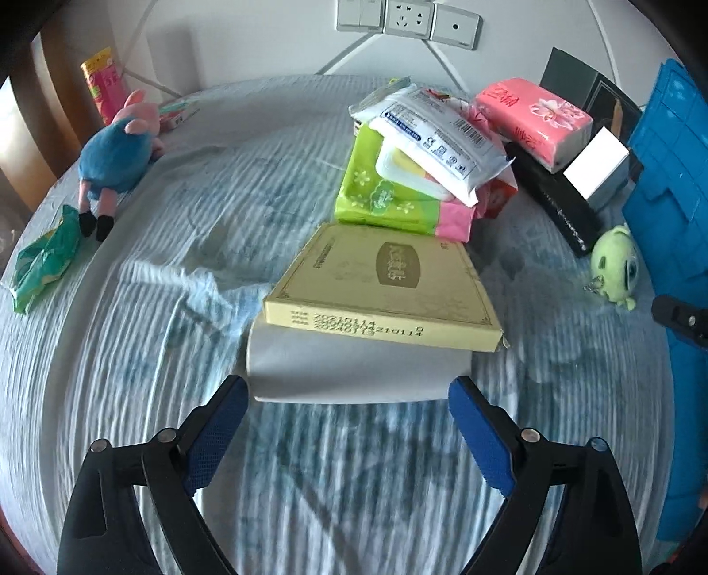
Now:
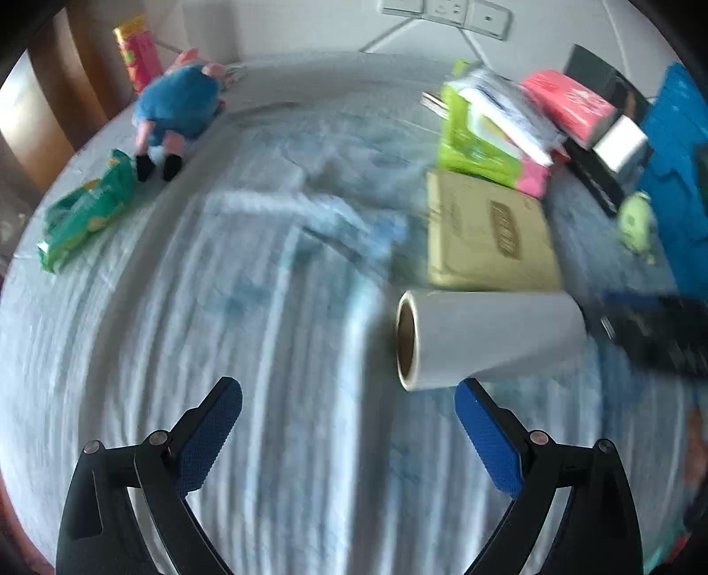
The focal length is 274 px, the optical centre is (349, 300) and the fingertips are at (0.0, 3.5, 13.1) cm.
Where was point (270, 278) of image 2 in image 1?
[153, 353]
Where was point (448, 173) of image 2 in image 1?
[338, 231]
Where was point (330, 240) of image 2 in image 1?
[201, 318]
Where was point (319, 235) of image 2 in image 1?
[193, 313]
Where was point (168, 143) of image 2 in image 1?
[101, 202]
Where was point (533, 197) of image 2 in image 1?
[459, 246]
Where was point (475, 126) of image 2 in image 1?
[383, 165]
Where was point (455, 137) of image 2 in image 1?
[356, 182]
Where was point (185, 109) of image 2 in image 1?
[114, 168]
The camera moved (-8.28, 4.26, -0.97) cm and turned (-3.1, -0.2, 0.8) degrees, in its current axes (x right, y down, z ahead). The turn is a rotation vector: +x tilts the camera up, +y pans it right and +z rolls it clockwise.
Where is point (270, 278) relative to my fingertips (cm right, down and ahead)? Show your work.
Match in image 1: (153, 353)
Lens distortion: too large to triangulate
Depth ≈ 15.8 cm
Right of the camera = (x - centre x) · depth / focal length = (270 - 349) · 15.8 / 274 = -4.6 cm
Down from the camera = (y - centre y) · depth / focal length = (278 - 300) · 15.8 / 274 = -1.3 cm
From the fingertips = (right, down, depth) - fingertips = (-4.6, -1.3, 15.8) - (0.0, 3.5, 13.1) = (-4.6, -4.8, 2.7) cm
Is that point where the fingertips would close? no
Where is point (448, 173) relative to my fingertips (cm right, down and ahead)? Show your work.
Match in image 1: (338, 231)
Lens distortion: too large to triangulate
Depth ≈ 18.4 cm
Right of the camera ≈ 7.6 cm
Down from the camera ≈ -9.8 cm
From the fingertips = (right, down, depth) - fingertips = (7.6, -9.8, 18.4) - (0.0, 3.5, 13.1) = (7.6, -13.3, 5.3) cm
Is that point where the fingertips would close? no
